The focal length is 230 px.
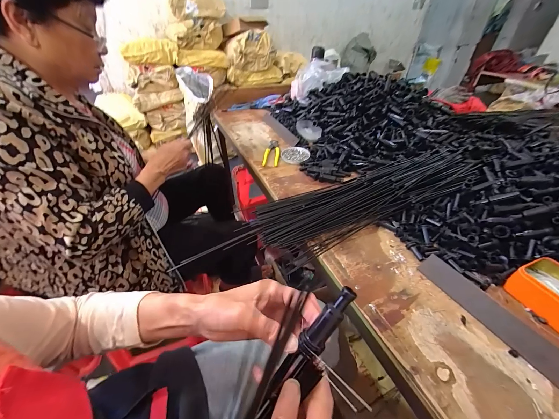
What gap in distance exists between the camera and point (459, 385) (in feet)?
0.957

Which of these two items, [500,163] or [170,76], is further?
[170,76]

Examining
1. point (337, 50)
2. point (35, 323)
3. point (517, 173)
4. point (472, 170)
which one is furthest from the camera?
point (337, 50)

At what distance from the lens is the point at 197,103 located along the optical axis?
5.781 feet

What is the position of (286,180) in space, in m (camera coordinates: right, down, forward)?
(0.019, -0.082, 0.656)

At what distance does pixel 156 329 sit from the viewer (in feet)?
0.957

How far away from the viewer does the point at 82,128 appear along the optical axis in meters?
0.502

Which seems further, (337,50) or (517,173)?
(337,50)

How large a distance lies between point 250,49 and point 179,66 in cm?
59.6

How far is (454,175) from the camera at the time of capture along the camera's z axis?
21.75 inches

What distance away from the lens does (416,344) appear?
1.082 feet

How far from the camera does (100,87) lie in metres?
2.072

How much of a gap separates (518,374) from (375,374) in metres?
0.728

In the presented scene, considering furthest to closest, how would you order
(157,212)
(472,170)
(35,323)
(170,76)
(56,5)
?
(170,76) > (157,212) > (472,170) > (56,5) > (35,323)

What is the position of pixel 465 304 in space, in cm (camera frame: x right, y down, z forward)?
(29.3, 15.0, 36.9)

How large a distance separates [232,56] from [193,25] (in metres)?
0.331

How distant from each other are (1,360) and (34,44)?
1.739 feet

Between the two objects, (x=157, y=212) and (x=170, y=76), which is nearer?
(x=157, y=212)

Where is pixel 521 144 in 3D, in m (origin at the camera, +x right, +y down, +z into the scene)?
(0.590, -0.158, 0.572)

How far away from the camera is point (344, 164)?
26.72 inches

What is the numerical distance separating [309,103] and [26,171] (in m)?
0.890

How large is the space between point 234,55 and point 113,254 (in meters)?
1.893

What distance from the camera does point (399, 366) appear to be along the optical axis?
0.314 metres
